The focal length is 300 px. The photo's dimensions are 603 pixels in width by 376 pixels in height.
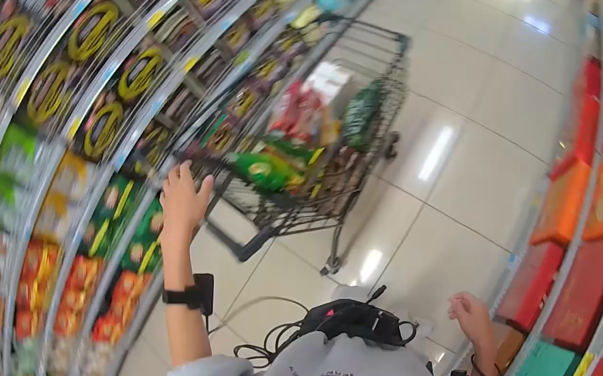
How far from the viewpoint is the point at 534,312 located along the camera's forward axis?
81.4 cm

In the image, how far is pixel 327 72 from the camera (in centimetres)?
118.7

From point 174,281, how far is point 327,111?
0.891m

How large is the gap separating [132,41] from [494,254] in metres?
2.085

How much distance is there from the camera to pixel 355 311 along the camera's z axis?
0.516m

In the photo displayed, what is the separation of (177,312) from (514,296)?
1.298 metres

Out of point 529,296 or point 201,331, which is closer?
point 201,331

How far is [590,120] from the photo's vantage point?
0.927 m

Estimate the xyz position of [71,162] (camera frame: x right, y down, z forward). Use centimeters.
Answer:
(-106.8, -11.3, 106.3)

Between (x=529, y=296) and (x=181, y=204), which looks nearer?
(x=181, y=204)

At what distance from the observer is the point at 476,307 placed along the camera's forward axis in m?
0.480

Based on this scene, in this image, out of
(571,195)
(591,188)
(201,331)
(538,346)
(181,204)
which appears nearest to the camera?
(201,331)

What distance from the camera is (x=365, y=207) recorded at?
4.971 feet

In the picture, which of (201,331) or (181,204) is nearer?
(201,331)

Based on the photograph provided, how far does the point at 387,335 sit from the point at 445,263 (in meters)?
1.218

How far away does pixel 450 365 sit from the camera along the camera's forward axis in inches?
47.62

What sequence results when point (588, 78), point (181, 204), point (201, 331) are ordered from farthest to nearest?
1. point (588, 78)
2. point (181, 204)
3. point (201, 331)

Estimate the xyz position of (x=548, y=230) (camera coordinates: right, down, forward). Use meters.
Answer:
(1.036, 0.184, 0.931)

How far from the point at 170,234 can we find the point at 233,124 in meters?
1.291

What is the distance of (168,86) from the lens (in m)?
1.272

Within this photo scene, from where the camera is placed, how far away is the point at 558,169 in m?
1.089

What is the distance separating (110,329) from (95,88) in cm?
161.8

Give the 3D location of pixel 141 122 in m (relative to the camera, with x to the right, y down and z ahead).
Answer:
(-0.758, -0.302, 1.235)
